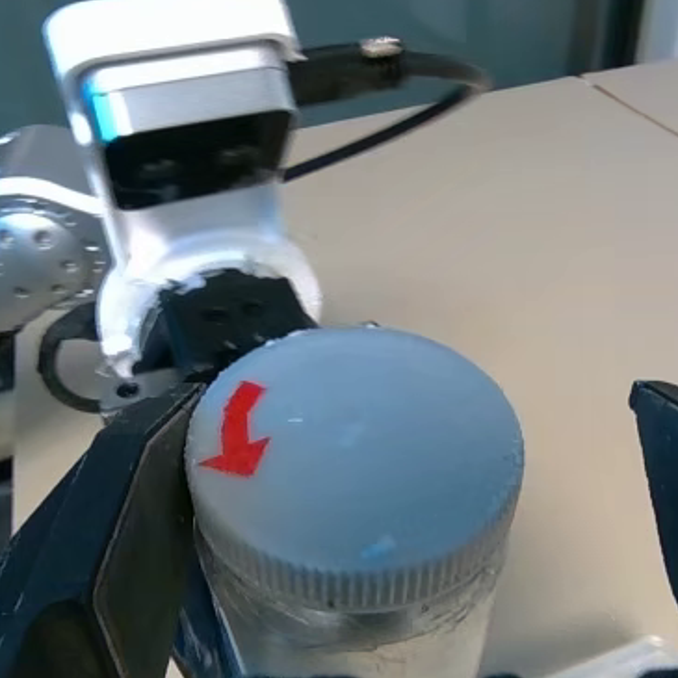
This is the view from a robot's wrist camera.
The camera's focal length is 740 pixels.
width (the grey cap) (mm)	49
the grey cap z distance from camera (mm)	109
